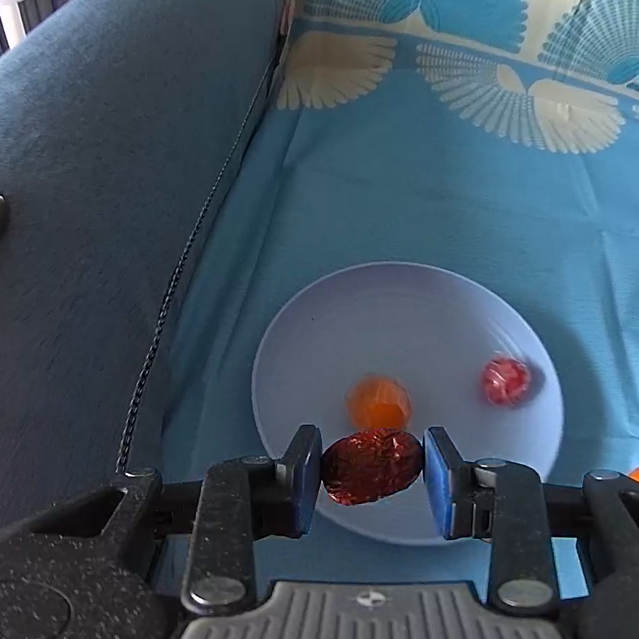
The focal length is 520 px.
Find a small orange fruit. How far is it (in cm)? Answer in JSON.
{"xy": [379, 399], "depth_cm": 30.1}
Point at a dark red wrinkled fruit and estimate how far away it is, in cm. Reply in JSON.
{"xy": [370, 469], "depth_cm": 13.4}
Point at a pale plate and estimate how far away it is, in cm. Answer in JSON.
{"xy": [390, 299], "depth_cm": 37.4}
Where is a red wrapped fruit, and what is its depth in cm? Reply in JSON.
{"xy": [507, 379], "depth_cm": 33.3}
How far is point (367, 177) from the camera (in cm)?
46.7
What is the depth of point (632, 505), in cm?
8.5
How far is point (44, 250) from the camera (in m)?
0.208
